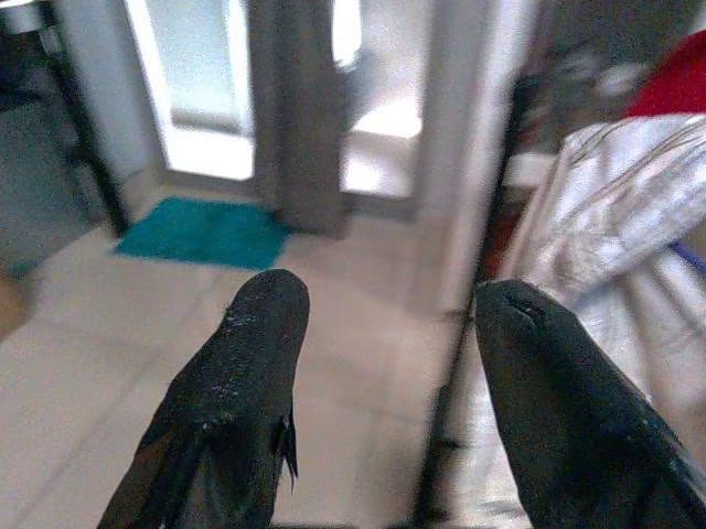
depth check: the surface at (478, 258) vs the surface at (256, 58), which is farther the surface at (256, 58)
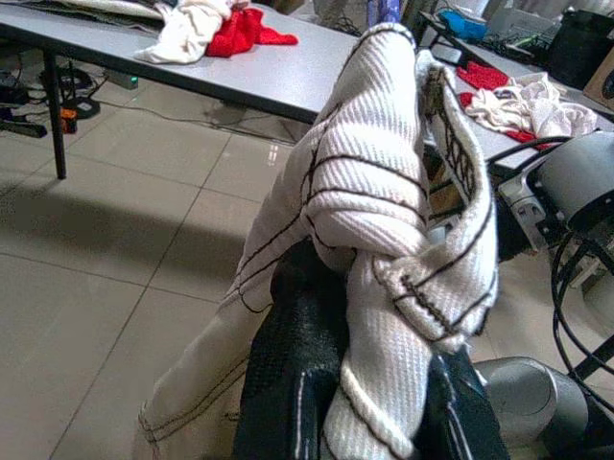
depth check: the surface at (537, 417) vs the surface at (432, 86), which is farther the surface at (537, 417)
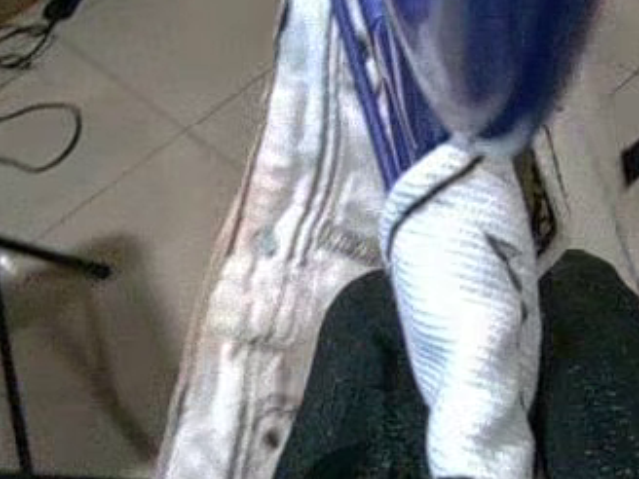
depth check: the surface at (513, 257) vs the surface at (299, 304), which is farther the surface at (299, 304)
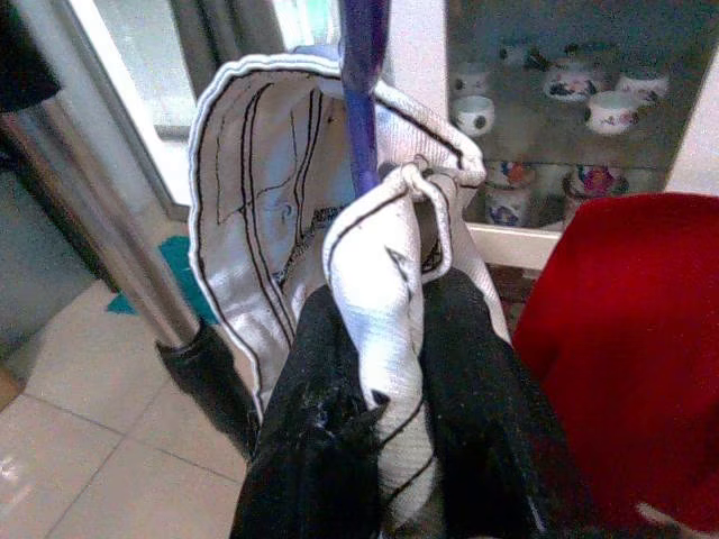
depth check: the surface at (60, 91) vs the surface at (648, 109), which is farther the surface at (648, 109)
